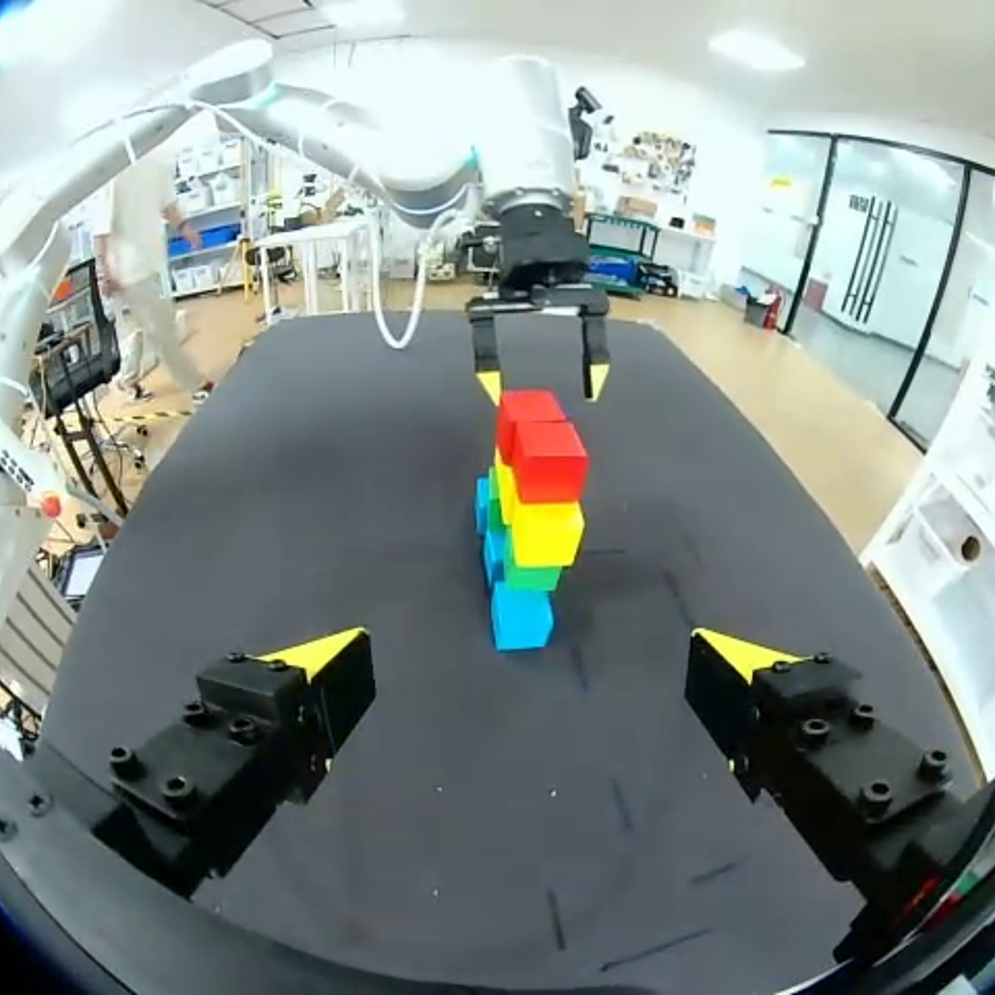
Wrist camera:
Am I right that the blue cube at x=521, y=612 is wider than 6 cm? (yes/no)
No
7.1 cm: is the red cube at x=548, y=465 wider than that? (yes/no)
No
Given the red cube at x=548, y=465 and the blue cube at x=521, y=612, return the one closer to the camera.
The red cube
